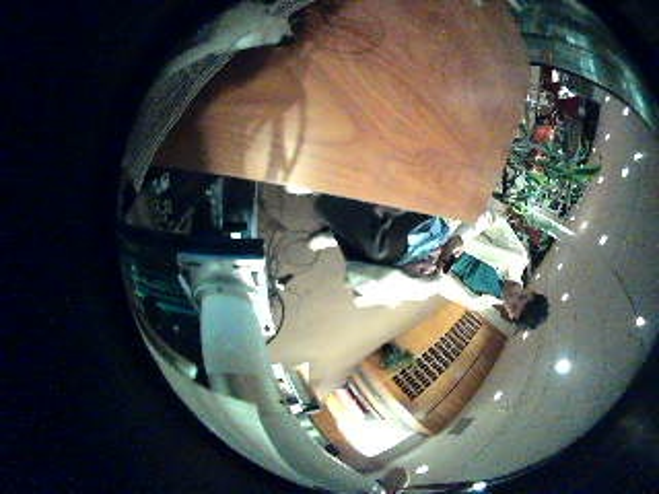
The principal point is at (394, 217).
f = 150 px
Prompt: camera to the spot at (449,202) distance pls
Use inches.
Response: About 10.4 inches.

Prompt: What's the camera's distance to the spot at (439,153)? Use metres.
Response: 0.188 metres.

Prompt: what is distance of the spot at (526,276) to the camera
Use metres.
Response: Looks like 5.591 metres.

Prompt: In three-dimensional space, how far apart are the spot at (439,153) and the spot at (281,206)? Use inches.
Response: Estimated: 33.8 inches.

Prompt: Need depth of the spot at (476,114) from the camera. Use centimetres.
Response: Depth: 19.7 centimetres.

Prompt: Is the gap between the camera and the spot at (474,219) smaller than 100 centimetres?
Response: Yes

